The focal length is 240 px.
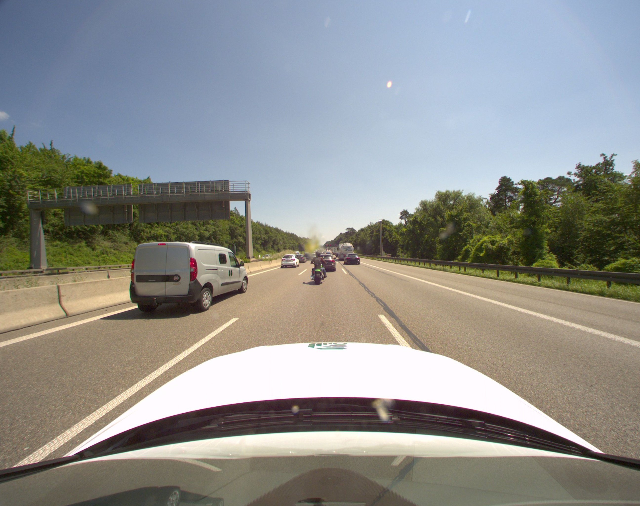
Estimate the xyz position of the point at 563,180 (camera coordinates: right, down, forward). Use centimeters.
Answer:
(4951, -1447, 4962)

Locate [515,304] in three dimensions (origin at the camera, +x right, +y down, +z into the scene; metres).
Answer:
(5.39, 1.46, 6.76)

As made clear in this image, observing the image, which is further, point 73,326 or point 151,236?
point 151,236

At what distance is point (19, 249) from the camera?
27.0 meters

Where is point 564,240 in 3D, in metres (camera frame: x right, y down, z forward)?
(29.78, -1.38, 29.78)

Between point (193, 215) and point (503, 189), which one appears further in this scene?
point (503, 189)

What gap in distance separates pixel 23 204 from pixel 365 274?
130 ft

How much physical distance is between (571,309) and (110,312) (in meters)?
12.0

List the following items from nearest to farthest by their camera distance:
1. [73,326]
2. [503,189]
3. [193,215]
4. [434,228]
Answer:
[73,326]
[193,215]
[434,228]
[503,189]

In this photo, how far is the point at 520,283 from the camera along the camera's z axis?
10.9m

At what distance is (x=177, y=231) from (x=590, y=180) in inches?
3058

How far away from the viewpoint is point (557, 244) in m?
32.9

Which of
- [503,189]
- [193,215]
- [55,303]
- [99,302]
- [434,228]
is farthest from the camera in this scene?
[503,189]

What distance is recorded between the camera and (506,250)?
25603mm

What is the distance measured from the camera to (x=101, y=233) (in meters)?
41.7

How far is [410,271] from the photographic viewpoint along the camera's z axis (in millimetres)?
18360

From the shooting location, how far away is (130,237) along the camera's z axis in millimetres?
45077

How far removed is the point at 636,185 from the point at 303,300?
36.0m

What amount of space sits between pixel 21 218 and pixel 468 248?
57.7 m

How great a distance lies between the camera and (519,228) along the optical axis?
76.4ft

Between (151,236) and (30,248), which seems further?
(151,236)

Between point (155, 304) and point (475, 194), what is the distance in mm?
46723

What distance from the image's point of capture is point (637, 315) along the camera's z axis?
5.43 meters
